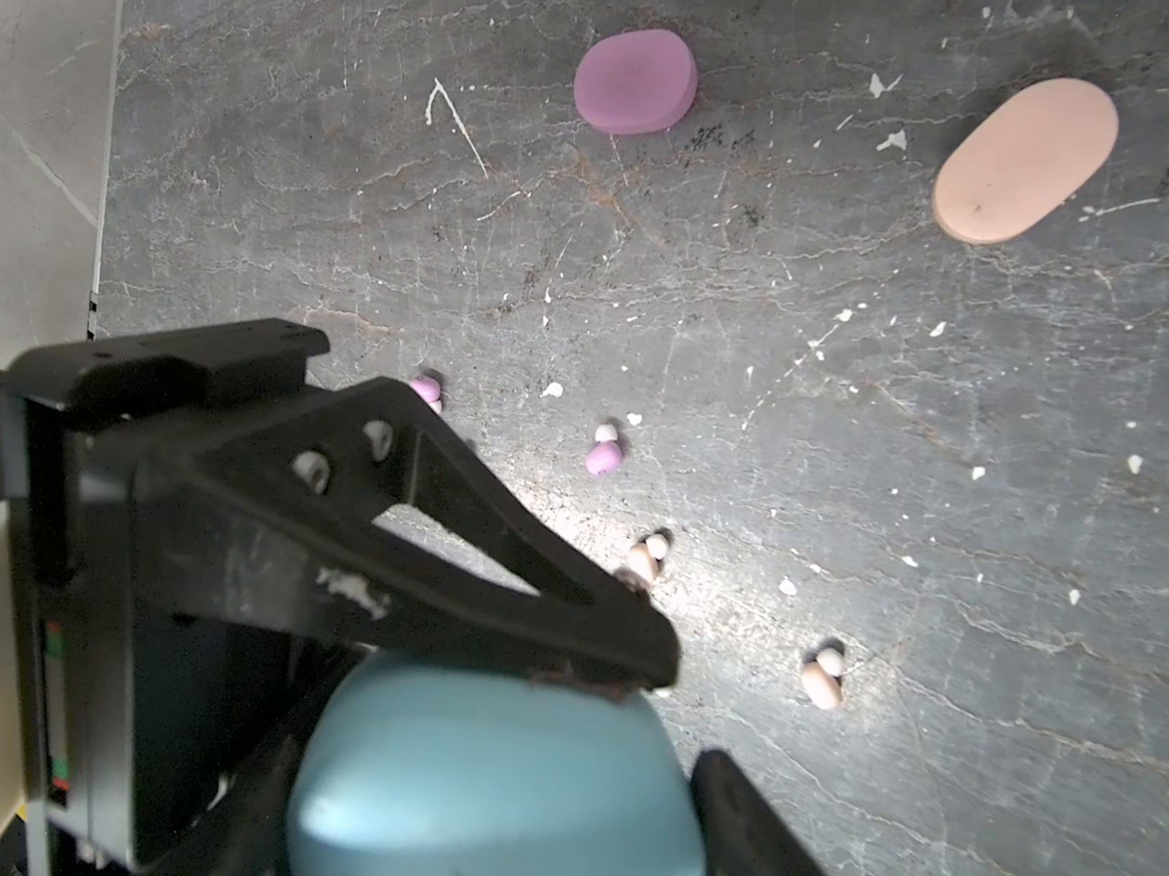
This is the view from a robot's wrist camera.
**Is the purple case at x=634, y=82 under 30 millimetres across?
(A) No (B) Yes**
A

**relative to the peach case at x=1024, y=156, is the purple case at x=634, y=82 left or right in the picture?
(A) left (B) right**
A

